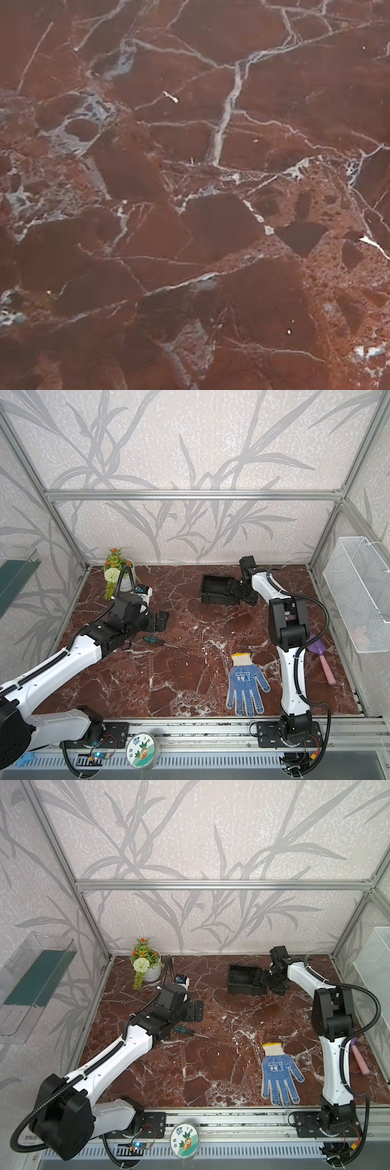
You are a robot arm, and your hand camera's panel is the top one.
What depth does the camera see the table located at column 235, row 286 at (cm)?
29.6 cm

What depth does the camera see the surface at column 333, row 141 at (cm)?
33.9 cm

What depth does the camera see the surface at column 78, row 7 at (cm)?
40.9 cm

